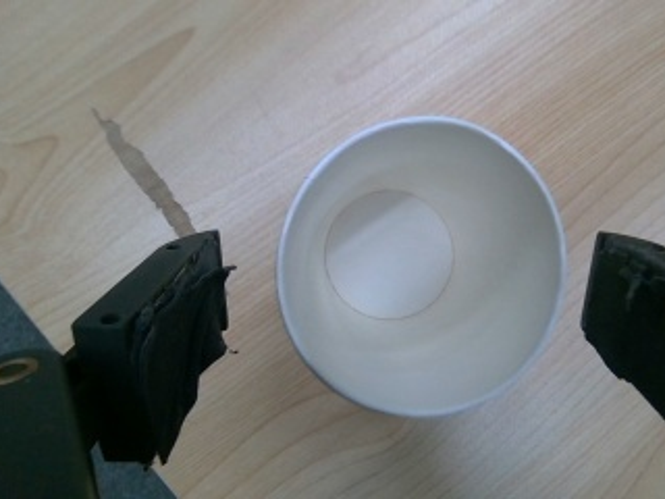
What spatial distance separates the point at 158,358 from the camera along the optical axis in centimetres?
7.5

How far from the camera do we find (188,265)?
0.088m

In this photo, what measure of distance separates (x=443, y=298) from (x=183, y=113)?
130mm

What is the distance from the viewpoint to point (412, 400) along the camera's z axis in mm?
114

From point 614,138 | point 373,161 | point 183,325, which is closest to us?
point 183,325

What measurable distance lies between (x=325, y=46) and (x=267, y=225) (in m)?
0.078

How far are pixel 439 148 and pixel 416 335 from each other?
68 millimetres

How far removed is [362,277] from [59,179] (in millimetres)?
131

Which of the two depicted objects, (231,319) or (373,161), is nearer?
(373,161)

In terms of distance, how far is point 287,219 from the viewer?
0.350 ft

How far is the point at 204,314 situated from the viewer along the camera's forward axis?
9.2 cm

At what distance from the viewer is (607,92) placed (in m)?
0.184

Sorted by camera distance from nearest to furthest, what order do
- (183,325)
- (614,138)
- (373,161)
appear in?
(183,325) < (373,161) < (614,138)

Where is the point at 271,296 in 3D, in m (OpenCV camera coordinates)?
(-0.025, 0.019, 0.190)

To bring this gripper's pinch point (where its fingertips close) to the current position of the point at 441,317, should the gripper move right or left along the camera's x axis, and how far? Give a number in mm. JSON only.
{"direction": "right", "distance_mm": 24}

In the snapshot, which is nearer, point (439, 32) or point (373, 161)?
point (373, 161)

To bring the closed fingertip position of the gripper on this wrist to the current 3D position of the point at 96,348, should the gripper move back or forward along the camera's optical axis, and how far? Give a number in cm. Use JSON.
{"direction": "back", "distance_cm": 4.4}

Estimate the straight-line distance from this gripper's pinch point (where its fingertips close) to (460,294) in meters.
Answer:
0.062

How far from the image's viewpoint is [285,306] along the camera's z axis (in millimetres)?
107

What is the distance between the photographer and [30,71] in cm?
19.1

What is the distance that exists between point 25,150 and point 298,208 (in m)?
0.146

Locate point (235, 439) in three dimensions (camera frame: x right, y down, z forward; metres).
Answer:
(-0.040, 0.080, 0.192)

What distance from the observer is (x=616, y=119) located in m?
0.184

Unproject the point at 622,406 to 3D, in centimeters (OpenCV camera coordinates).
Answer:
(12.6, 6.8, 18.7)

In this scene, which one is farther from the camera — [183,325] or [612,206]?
[612,206]

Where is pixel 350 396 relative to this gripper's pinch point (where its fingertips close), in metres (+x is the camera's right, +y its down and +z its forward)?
(-0.012, 0.028, -0.004)

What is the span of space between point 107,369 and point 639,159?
20.9 cm
